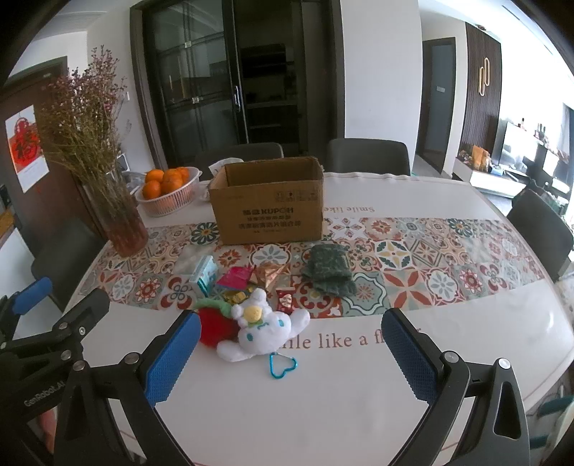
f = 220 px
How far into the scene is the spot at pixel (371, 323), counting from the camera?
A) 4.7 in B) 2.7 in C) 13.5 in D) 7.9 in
C
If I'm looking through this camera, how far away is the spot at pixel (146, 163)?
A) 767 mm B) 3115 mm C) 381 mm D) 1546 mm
D
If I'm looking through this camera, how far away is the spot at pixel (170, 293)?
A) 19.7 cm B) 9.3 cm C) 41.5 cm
C
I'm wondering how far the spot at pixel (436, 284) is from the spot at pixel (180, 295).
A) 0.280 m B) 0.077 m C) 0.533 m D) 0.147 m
C
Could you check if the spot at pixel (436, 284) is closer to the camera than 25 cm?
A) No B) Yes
A
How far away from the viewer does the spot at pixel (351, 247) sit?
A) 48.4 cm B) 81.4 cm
A
